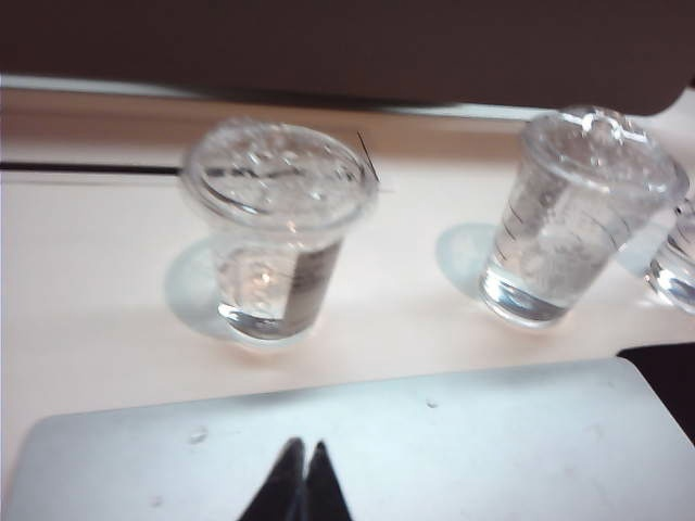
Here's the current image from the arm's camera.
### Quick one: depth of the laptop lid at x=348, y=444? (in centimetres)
Its depth is about 23.3 cm.

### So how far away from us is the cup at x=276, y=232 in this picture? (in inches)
8.7 in, roughly.

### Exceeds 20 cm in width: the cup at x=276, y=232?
no

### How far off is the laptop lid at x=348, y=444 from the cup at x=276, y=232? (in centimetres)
It comes to 10.5 cm.

